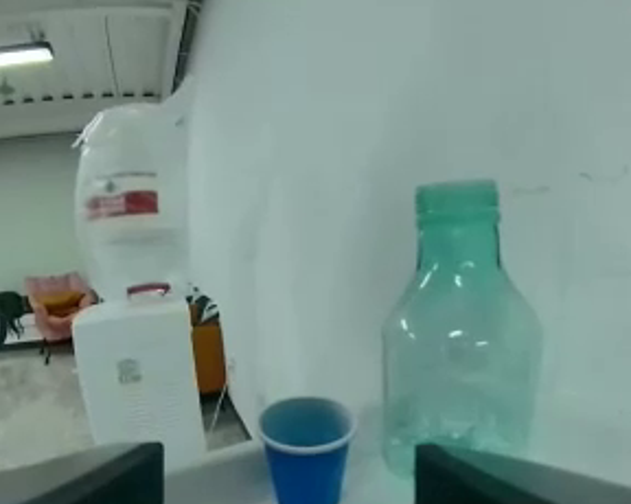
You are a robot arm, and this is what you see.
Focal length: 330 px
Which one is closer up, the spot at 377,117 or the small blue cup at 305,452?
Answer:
the small blue cup at 305,452
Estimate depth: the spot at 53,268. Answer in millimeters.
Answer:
3111 millimeters
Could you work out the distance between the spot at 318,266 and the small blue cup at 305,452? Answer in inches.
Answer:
20.7 inches
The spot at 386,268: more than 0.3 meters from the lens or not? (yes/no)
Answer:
yes
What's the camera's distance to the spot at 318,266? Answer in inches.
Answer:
27.7 inches
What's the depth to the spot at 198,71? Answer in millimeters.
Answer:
2090 millimeters
